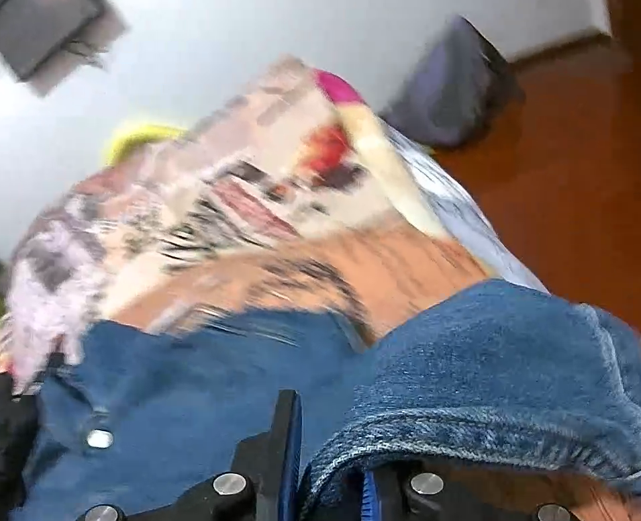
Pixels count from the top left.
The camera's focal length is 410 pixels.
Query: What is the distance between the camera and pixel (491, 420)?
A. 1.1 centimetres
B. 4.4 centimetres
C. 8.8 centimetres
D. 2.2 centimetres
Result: C
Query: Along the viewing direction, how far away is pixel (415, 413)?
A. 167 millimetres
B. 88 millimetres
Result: B
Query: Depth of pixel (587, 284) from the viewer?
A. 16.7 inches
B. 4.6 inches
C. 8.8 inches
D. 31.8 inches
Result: D
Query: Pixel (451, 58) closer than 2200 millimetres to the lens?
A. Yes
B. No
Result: A
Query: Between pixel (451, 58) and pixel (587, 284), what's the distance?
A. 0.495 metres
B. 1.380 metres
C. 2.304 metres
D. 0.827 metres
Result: D
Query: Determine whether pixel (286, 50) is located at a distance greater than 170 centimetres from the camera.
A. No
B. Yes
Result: A
